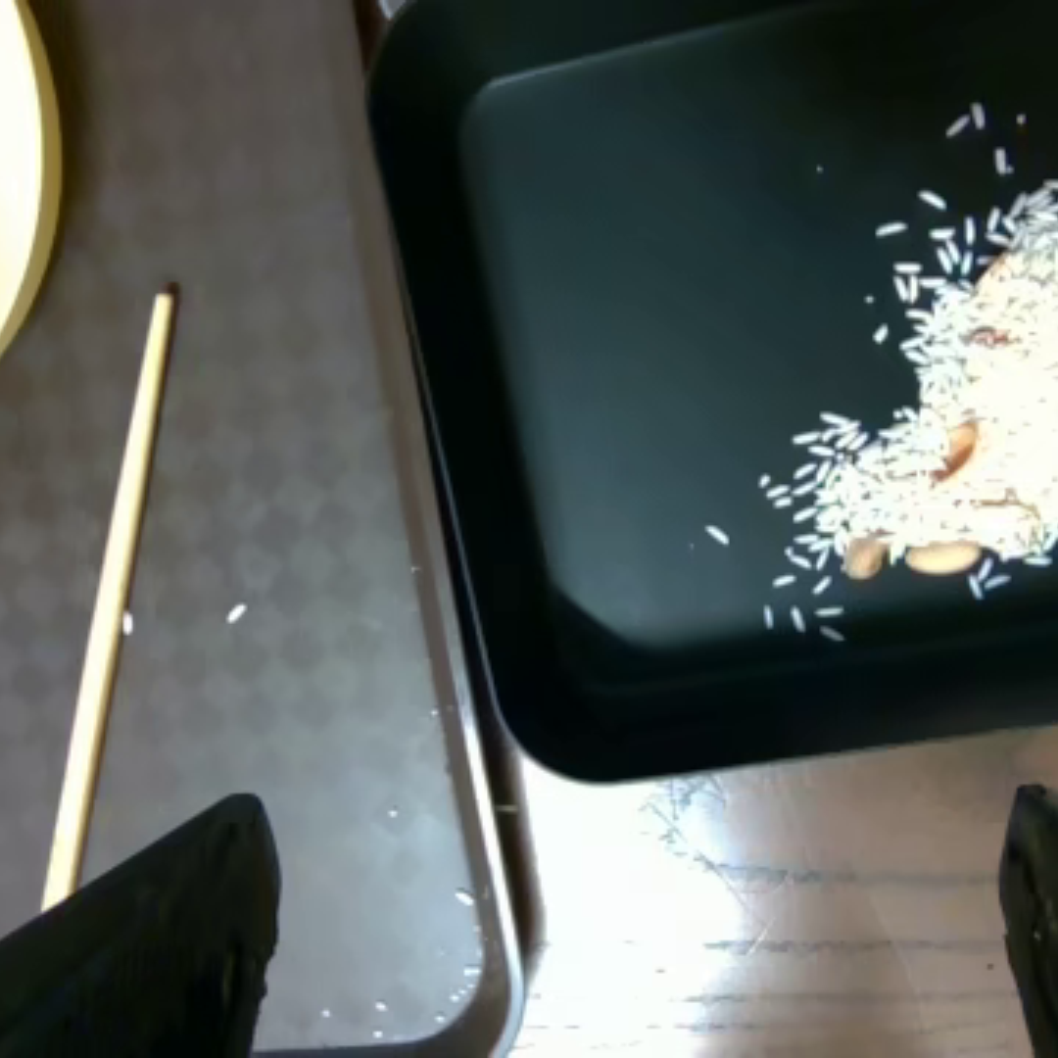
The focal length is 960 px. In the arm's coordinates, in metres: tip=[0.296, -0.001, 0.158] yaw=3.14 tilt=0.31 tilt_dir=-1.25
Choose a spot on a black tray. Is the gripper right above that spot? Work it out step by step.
Black tray: at (659, 151)
Where the gripper would land: (684, 570)
Offset right in the picture ~ -0.007 m
Offset up in the picture ~ 0.109 m
Picture right, in the arm's axes = (cos(yaw), sin(yaw)) = (cos(3.14), sin(3.14)) = (-1.000, 0.002)
Picture up, in the arm's axes = (-sin(yaw), cos(yaw)) = (-0.002, -1.000)
Move = offset right * picture right + offset up * picture up = -0.007 * (-1.000, 0.002) + 0.109 * (-0.002, -1.000) = (0.007, -0.109) m
New position = tip + move = (0.296, -0.001) + (0.007, -0.109) = (0.303, -0.110) m
Distance to move = sqrt(0.007**2 + (-0.109)**2) = 0.109 m
Lined up (within 0.02 m)? 0.109 >= 0.02, so no
